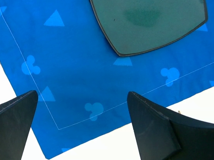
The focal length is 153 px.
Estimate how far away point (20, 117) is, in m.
0.114
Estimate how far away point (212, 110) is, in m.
0.293
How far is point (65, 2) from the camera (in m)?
0.263
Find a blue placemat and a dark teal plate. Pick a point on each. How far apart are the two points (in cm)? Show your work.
Blue placemat: at (66, 59), depth ≈ 27.2 cm
Dark teal plate: at (148, 16), depth ≈ 26.0 cm
Offset in the image plane ≈ 15.9 cm
Depth offset = 27.2 - 26.0 = 1.2 cm
Distance = √(offset in the image plane² + depth offset²) = √(15.9² + 1.2²) = 15.9 cm
